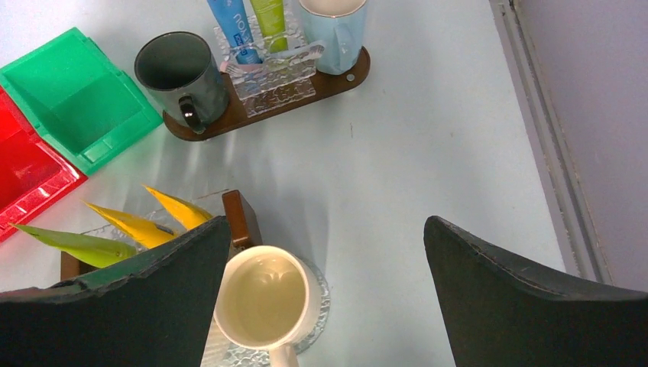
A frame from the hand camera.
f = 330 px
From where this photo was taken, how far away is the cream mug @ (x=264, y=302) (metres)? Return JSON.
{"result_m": 0.354}
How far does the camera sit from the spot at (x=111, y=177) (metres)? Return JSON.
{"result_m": 0.448}
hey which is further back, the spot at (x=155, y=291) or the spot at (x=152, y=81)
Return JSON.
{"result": "spot at (x=152, y=81)"}
